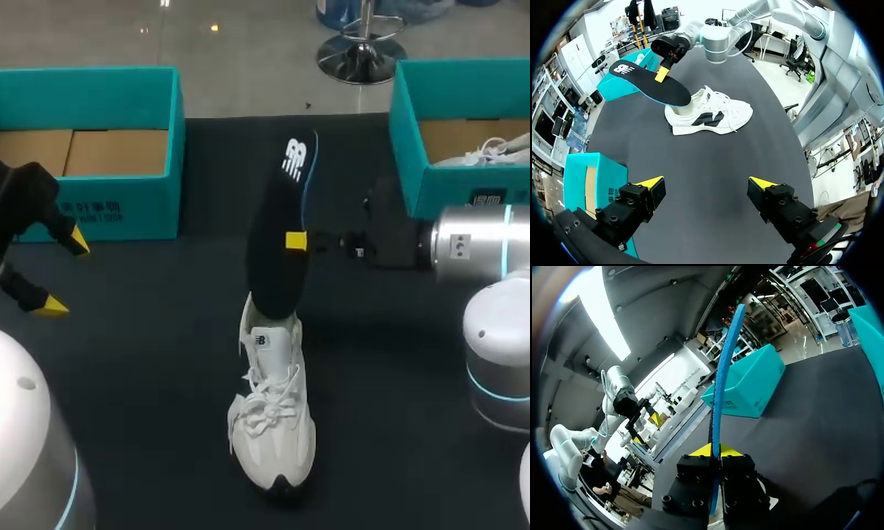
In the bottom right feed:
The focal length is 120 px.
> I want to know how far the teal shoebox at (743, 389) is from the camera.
about 34.3cm
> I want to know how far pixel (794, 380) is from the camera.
about 34.9cm
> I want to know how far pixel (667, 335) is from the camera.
about 409.9cm
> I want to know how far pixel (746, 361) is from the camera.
about 61.1cm
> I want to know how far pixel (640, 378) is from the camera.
about 394.9cm
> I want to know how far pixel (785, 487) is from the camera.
about 14.2cm
